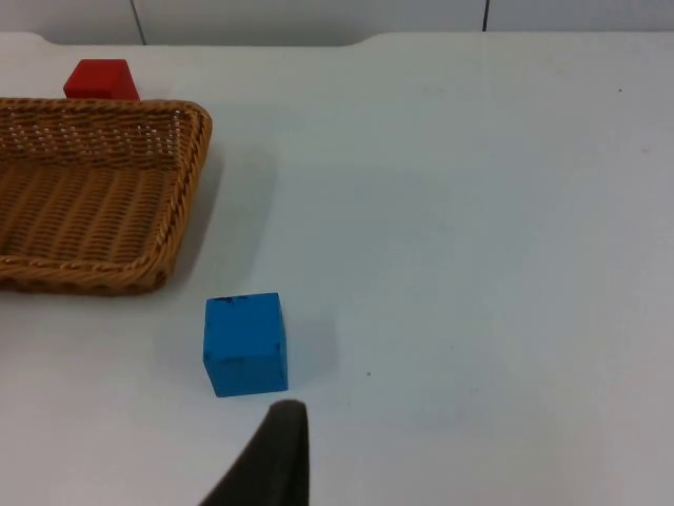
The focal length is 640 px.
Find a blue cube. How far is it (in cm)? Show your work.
Location: (244, 344)
Edges: (240, 296), (249, 394)
Apparent size = sqrt((249 - 240)^2 + (394 - 296)^2) = 98 px
Real size: about 6.5 cm
Distance from the camera = focal length * real size / apparent size = 640 * 6.5 / 98 = 42.4 cm
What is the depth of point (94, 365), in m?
0.459
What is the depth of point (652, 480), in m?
0.382
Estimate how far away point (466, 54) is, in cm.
69.4
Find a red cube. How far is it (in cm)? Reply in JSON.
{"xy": [101, 80], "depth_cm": 61.5}
